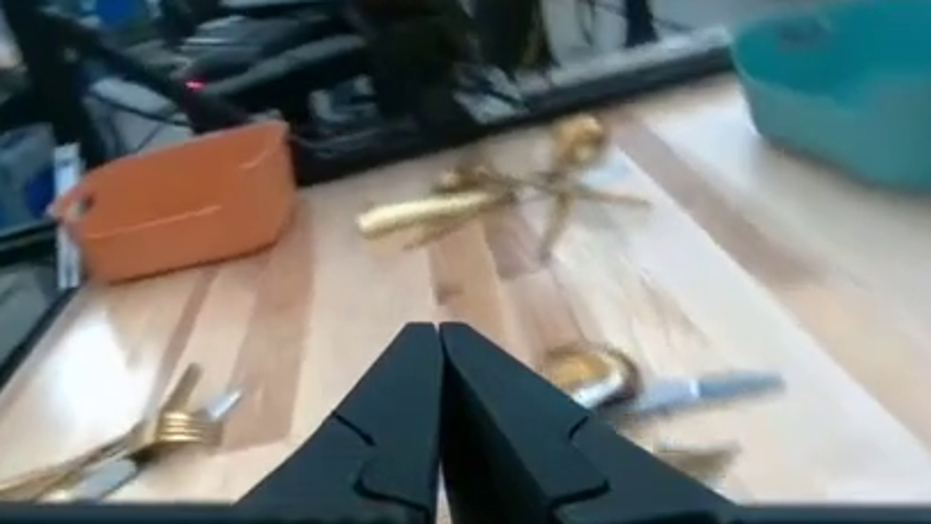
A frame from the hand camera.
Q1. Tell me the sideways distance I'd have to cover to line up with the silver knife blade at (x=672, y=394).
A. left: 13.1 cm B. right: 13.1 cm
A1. B

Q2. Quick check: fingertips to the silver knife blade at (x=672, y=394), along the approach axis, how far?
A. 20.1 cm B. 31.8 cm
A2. A

